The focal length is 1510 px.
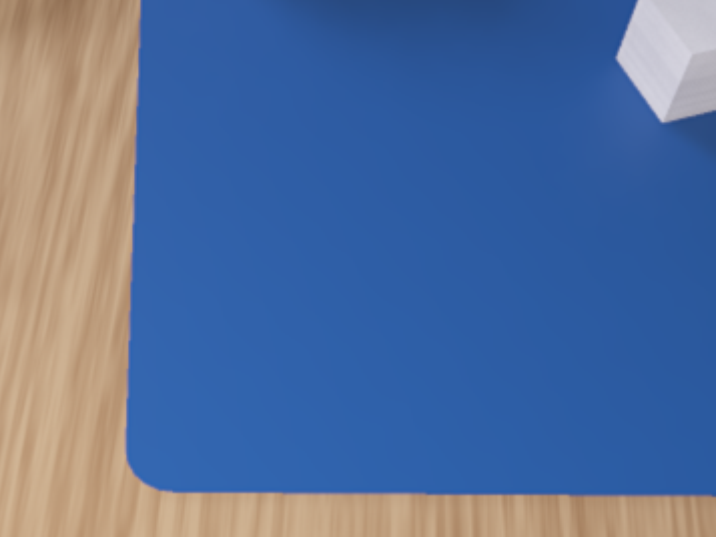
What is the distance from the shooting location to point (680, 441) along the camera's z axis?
1.567ft

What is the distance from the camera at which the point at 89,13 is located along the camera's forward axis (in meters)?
0.56

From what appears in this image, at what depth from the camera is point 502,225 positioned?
1.718 ft

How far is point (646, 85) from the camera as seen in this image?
57.1cm
